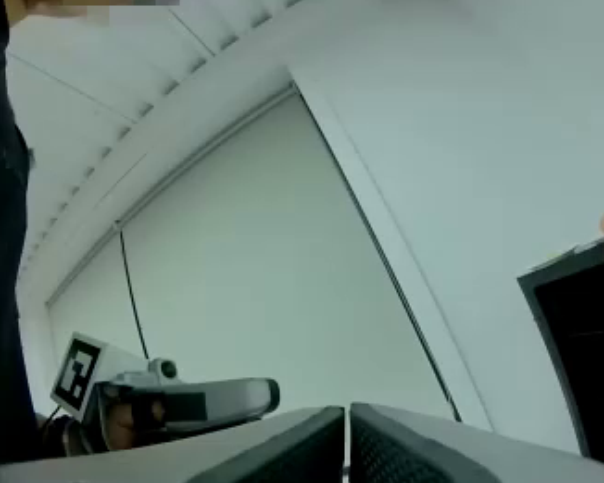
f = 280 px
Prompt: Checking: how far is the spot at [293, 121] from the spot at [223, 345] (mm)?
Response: About 1348 mm.

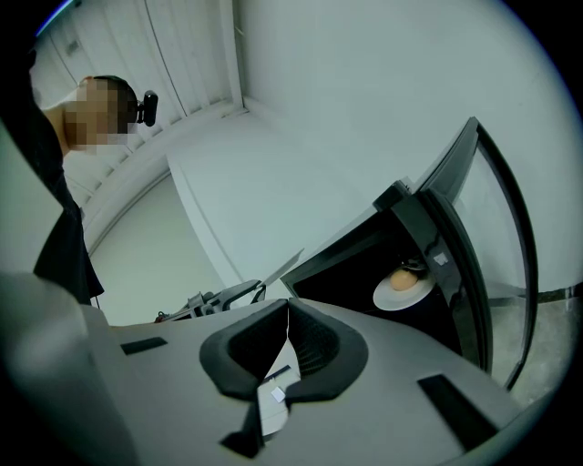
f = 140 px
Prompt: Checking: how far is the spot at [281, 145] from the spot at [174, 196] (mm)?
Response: About 1095 mm.

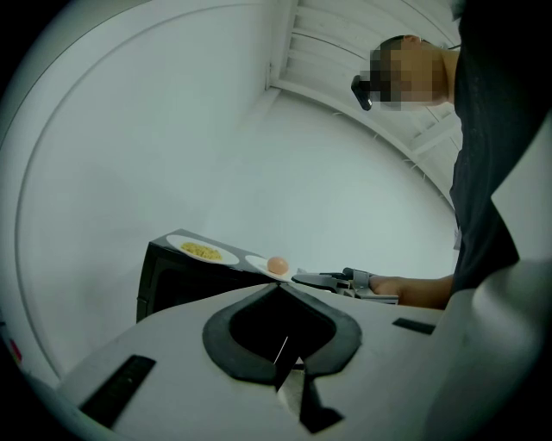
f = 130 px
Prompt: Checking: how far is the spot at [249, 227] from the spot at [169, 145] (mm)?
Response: About 729 mm.

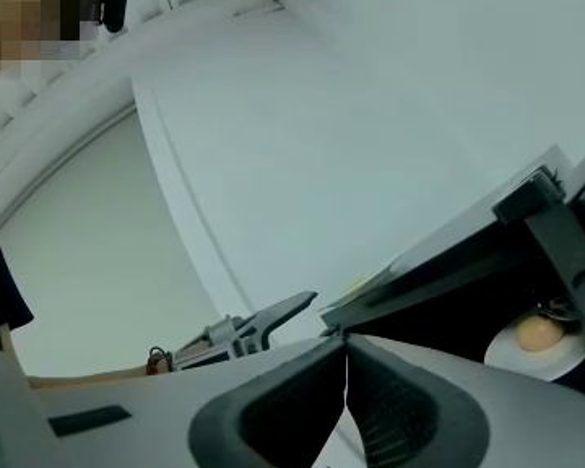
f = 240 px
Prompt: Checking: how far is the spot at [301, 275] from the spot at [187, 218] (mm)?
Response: About 471 mm.

